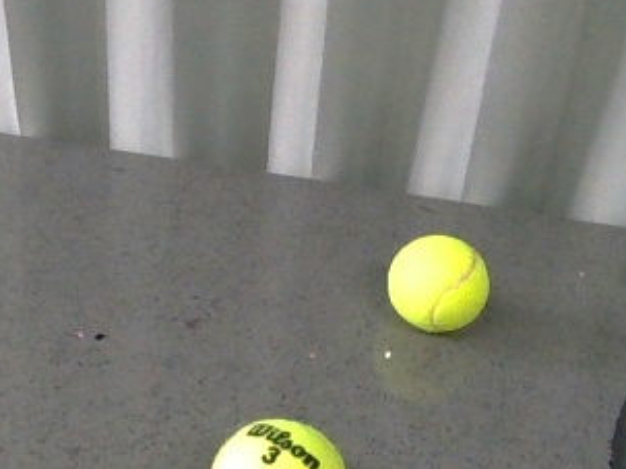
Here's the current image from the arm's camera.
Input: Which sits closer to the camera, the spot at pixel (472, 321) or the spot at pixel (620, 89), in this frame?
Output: the spot at pixel (472, 321)
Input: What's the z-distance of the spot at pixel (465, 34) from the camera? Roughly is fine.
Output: around 687 millimeters
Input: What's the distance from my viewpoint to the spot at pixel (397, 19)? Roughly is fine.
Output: around 685 millimeters
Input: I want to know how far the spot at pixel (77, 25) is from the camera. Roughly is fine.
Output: around 717 millimeters
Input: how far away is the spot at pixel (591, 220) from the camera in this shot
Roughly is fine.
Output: around 762 millimeters
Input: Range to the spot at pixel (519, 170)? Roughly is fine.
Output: around 743 millimeters
